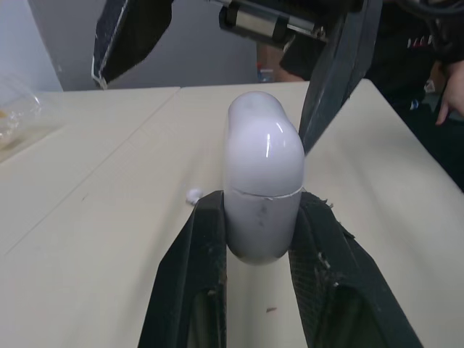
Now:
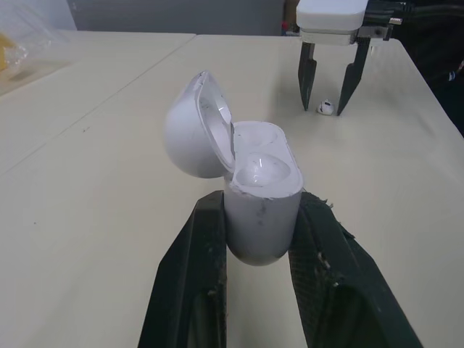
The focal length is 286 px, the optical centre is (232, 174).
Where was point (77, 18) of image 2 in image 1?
[63, 80]
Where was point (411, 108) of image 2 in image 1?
[392, 146]
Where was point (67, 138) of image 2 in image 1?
[67, 207]
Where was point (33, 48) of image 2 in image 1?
[25, 117]
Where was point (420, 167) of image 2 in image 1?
[412, 205]
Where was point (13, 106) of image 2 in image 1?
[7, 177]
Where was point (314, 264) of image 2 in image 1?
on the gripper
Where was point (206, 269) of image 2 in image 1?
on the gripper
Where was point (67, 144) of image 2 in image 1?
[68, 214]
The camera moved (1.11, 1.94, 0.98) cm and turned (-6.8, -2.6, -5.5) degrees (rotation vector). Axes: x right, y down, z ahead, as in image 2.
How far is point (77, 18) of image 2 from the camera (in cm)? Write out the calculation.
Same point in image 1: (63, 80)
Lens distortion: small
Without the rotation = (63, 80) rotated by (6.8, 2.6, 5.5) degrees = (84, 28)
Parallax in y = 28 - 18 = 10 px
Pixels from centre = 28 - 174 = -146 px
Depth = (focal length * move down - pixels from centre * move ahead) / parallax = (286 * 1.94 - (-146) * 0.98) / 10 = (554.84 - (-143.08)) / 10 = 697.92 / 10 = 69.8 cm
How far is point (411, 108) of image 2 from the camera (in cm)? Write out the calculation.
Same point in image 1: (392, 146)
Lens distortion: small
Without the rotation = (392, 146) rotated by (6.8, 2.6, 5.5) degrees = (416, 127)
Parallax in y = 127 - 108 = 19 px
Pixels from centre = 127 - 174 = -47 px
Depth = (focal length * move down - pixels from centre * move ahead) / parallax = (286 * 1.94 - (-47) * 0.98) / 19 = (554.84 - (-46.06)) / 19 = 600.9 / 19 = 31.6 cm
